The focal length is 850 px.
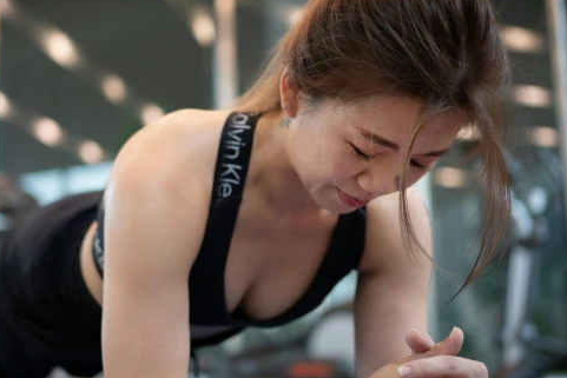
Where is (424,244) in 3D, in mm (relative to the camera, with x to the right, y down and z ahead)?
(221, 87, 1349)

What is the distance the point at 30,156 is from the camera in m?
5.44

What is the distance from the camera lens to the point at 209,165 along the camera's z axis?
1200mm

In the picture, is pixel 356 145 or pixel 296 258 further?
pixel 296 258

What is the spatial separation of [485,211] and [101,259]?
0.63 meters

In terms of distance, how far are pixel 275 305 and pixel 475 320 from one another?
433 cm

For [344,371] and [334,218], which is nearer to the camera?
[334,218]

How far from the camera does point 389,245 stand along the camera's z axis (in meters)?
1.35

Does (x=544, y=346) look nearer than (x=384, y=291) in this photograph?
No

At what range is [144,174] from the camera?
113 cm

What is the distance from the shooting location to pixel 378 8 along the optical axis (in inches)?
40.8

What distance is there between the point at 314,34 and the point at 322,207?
29 cm

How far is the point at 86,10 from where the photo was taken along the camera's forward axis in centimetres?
580

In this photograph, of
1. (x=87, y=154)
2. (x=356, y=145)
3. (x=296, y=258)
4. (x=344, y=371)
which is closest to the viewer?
(x=356, y=145)

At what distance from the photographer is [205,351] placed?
557 cm

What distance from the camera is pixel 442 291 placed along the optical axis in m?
5.40

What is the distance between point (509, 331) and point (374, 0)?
3955 mm

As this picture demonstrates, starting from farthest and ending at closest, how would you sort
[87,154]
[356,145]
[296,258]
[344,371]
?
[87,154], [344,371], [296,258], [356,145]

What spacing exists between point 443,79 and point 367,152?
12 centimetres

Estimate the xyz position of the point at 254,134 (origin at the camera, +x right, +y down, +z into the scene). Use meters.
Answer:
(-0.04, -0.08, 1.27)

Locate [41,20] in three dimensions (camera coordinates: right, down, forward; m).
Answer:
(-1.65, -1.15, 5.69)

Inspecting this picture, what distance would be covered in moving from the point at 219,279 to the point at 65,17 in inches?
193

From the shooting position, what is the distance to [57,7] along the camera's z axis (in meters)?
5.75
